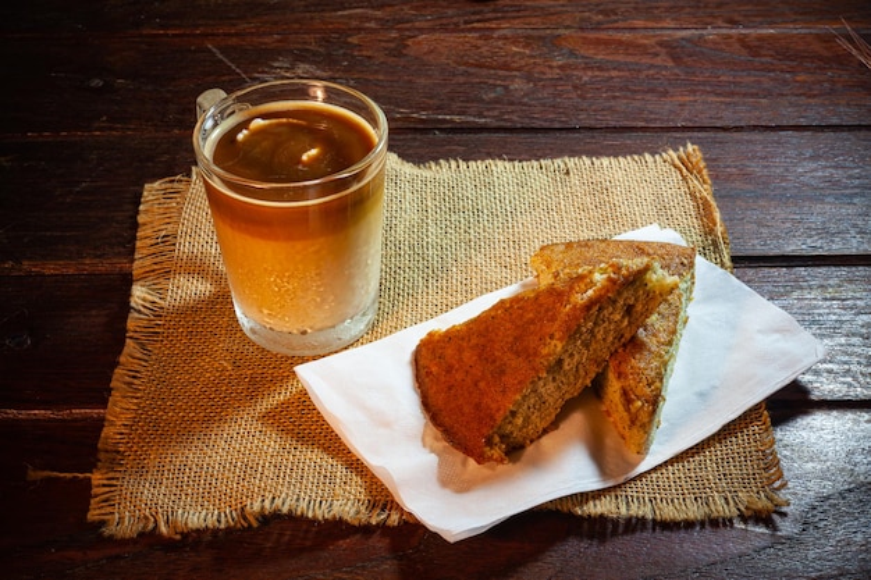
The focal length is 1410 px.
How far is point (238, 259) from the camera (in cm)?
60.1
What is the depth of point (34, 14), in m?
0.83
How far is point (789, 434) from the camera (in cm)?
59.0
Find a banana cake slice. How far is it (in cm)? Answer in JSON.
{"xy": [647, 345], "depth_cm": 58.3}
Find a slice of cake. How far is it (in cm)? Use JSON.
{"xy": [530, 355], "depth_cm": 56.0}
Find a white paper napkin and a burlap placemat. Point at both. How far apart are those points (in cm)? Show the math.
White paper napkin: pixel (583, 434), depth ≈ 57.8 cm
Burlap placemat: pixel (433, 263), depth ≈ 67.1 cm
Difference across the image ≈ 9.5 cm
Depth difference = 67.1 - 57.8 = 9.3 cm
Straight-line distance = √(difference across the image² + depth difference²) = √(9.5² + 9.3²) = 13.3 cm
